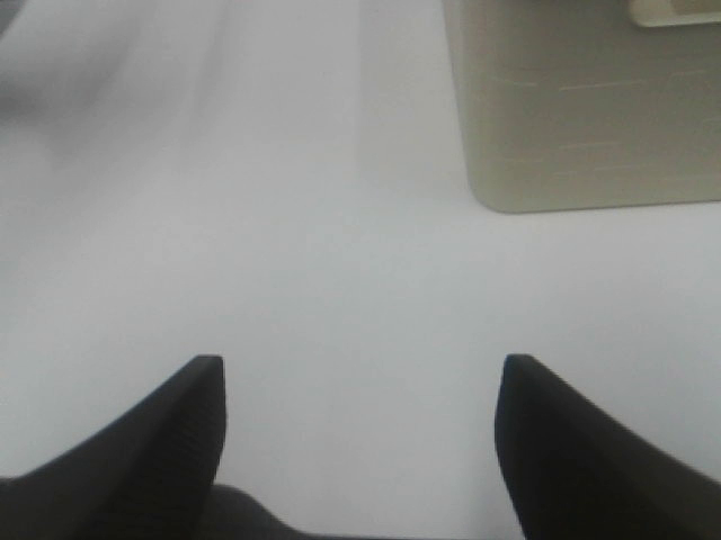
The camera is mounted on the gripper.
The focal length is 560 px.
point <580, 97> depth value (millimetres) = 320
line length the white table seen at <283, 225> to point <420, 72> (millimetres) = 220
the white table seen at <283, 225> z distance from camera (millimetres) = 452
closer one (point <420, 72>, point <125, 334>) = point <125, 334>
